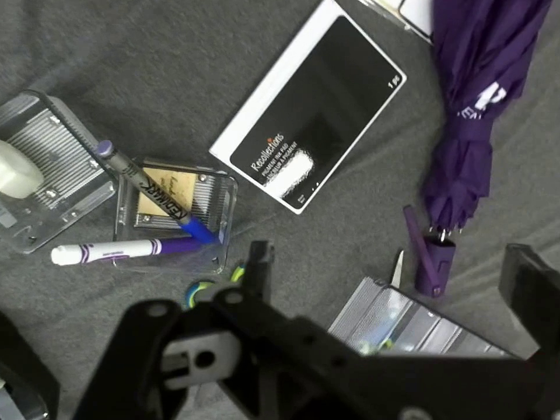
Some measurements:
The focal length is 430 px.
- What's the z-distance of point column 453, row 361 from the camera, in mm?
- 92 millimeters.
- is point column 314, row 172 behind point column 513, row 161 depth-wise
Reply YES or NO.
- NO.
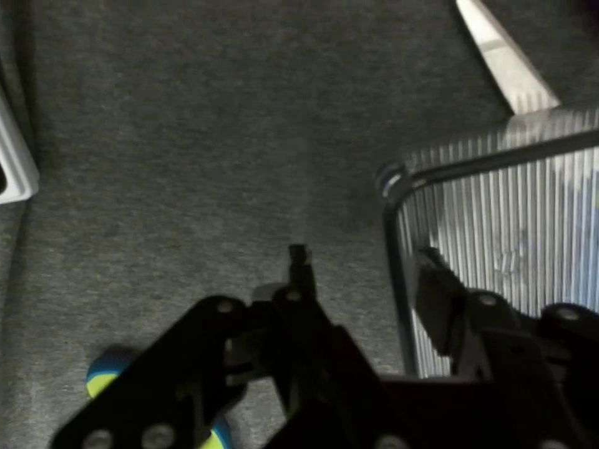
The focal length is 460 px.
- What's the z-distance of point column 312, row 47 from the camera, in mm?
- 155 millimeters.
